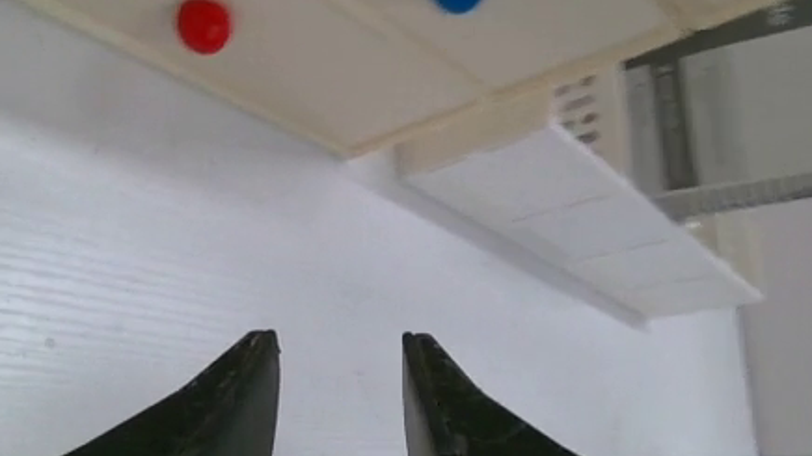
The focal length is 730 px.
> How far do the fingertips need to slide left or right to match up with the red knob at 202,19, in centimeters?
left: 4.8
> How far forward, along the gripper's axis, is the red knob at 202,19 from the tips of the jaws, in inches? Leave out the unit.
5.4
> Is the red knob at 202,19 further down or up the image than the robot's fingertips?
up
